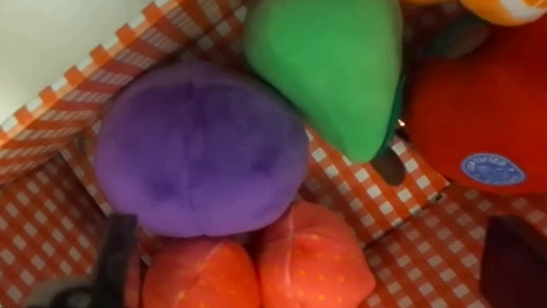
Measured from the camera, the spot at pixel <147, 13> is 197 mm away.
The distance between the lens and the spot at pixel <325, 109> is 251 mm.
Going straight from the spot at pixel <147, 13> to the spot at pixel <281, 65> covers 62 mm.
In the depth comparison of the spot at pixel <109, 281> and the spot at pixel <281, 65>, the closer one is the spot at pixel <109, 281>.
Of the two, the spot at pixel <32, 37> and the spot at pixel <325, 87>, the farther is the spot at pixel <32, 37>.
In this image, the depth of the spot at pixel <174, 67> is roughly 258 mm.
